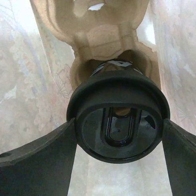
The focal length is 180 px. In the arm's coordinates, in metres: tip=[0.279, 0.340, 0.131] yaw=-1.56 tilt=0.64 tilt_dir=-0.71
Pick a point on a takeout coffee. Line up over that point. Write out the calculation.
Takeout coffee: pixel (119, 87)
Going straight down, the gripper lands at: (119, 121)
Offset right in the image: about -0.002 m
Offset up in the image: about 0.031 m
Image right, in the arm's axes = (cos(yaw), sin(yaw)) = (cos(-1.56), sin(-1.56)) = (0.011, -1.000)
Image up, in the arm's axes = (-sin(yaw), cos(yaw)) = (1.000, 0.011)
Move = offset right * image right + offset up * image up = -0.002 * (0.011, -1.000) + 0.031 * (1.000, 0.011) = (0.031, 0.002) m
New position = tip + move = (0.279, 0.340) + (0.031, 0.002) = (0.310, 0.342) m
Distance to move = sqrt(0.031^2 + 0.002^2) = 0.031 m
Lined up already (within 0.02 m)? 0.031 >= 0.02, so no
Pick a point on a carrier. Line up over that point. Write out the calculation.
Carrier: pixel (105, 34)
Going straight down, the gripper lands at: (119, 121)
Offset right in the image: about 0.025 m, ignoring height (the point only appears left of the landing spot because of the viewpoint)
Offset up in the image: about 0.064 m
Image right, in the arm's axes = (cos(yaw), sin(yaw)) = (cos(-1.56), sin(-1.56)) = (0.011, -1.000)
Image up, in the arm's axes = (-sin(yaw), cos(yaw)) = (1.000, 0.011)
Move = offset right * image right + offset up * image up = 0.025 * (0.011, -1.000) + 0.064 * (1.000, 0.011) = (0.064, -0.024) m
New position = tip + move = (0.279, 0.340) + (0.064, -0.024) = (0.343, 0.316) m
Distance to move = sqrt(0.064^2 + (-0.024)^2) = 0.068 m
Lined up already (within 0.02 m)? 0.068 >= 0.02, so no
